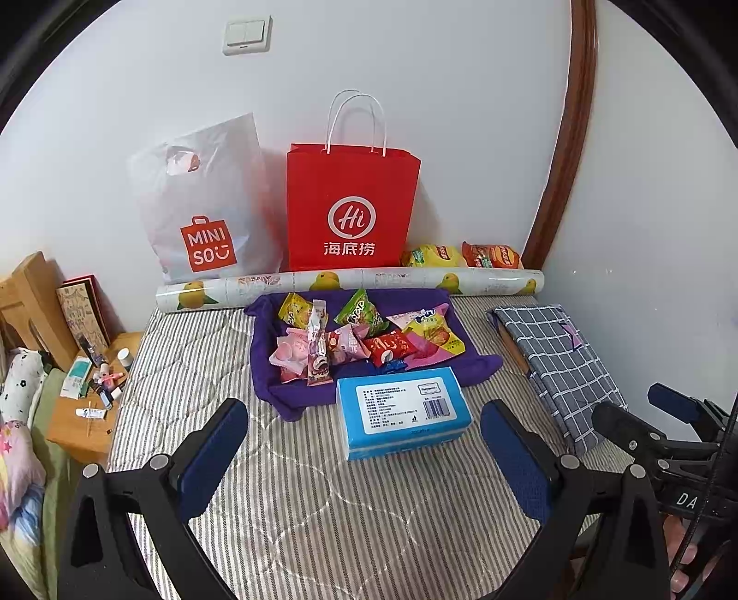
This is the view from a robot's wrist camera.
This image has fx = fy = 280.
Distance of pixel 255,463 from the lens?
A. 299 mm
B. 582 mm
A. 299 mm
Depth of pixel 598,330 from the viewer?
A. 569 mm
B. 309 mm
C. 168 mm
A. 569 mm
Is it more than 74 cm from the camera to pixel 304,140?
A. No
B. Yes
A. No
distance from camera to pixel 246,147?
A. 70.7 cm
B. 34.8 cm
B. 34.8 cm
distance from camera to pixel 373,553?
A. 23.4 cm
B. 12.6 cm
A. 23.4 cm
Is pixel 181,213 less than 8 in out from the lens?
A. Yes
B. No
B. No
